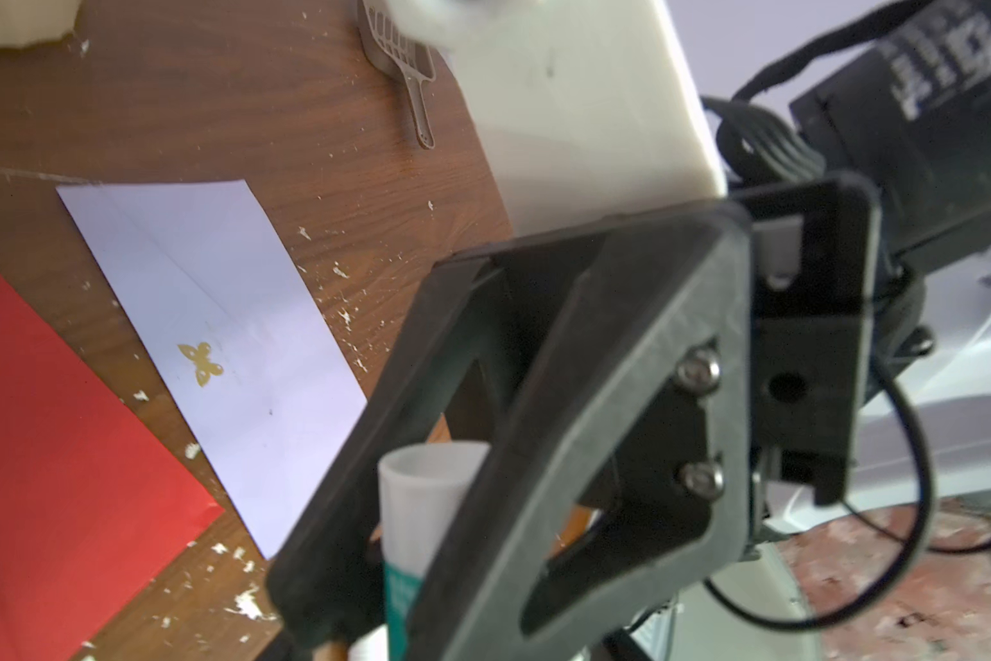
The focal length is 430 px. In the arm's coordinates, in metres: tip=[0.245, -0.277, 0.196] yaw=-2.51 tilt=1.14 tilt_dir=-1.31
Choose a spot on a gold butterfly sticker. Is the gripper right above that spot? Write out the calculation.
Gold butterfly sticker: pixel (200, 354)
Spot straight below the gripper: (224, 648)
Offset right in the picture ≈ -0.050 m
Offset up in the picture ≈ 0.138 m
Picture right, in the arm's axes = (cos(yaw), sin(yaw)) = (cos(-2.51), sin(-2.51)) = (-0.807, -0.590)
Picture up, in the arm's axes = (-sin(yaw), cos(yaw)) = (0.590, -0.807)
Move = offset right × picture right + offset up × picture up = -0.050 × (-0.807, -0.590) + 0.138 × (0.590, -0.807) = (0.122, -0.082) m
Goal = tip + move = (0.245, -0.277) + (0.122, -0.082) = (0.367, -0.359) m
Distance to move = √(0.122² + (-0.082)²) = 0.147 m
Lined up (within 0.02 m)? 0.147 ≥ 0.02, so no
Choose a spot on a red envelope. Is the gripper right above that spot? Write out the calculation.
Red envelope: pixel (17, 509)
Spot straight below the gripper: (224, 648)
Offset right in the picture ≈ -0.097 m
Offset up in the picture ≈ 0.047 m
Picture right, in the arm's axes = (cos(yaw), sin(yaw)) = (cos(-2.51), sin(-2.51)) = (-0.807, -0.590)
Picture up, in the arm's axes = (-sin(yaw), cos(yaw)) = (0.590, -0.807)
Move = offset right × picture right + offset up × picture up = -0.097 × (-0.807, -0.590) + 0.047 × (0.590, -0.807) = (0.106, 0.019) m
Goal = tip + move = (0.245, -0.277) + (0.106, 0.019) = (0.351, -0.258) m
Distance to move = √(0.106² + 0.019²) = 0.108 m
Lined up (within 0.02 m)? 0.108 ≥ 0.02, so no
